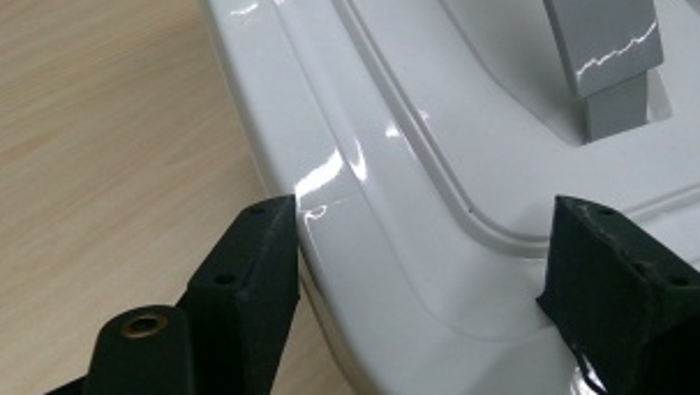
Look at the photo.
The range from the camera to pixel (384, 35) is 170 mm.
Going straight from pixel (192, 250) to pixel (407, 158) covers 143 mm.
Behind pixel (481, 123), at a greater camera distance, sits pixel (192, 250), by 92 mm.
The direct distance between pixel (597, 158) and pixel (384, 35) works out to 79 mm.
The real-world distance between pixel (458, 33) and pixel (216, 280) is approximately 135 mm.
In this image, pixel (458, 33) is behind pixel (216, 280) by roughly 102 mm.
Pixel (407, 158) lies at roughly 141 mm from the camera.
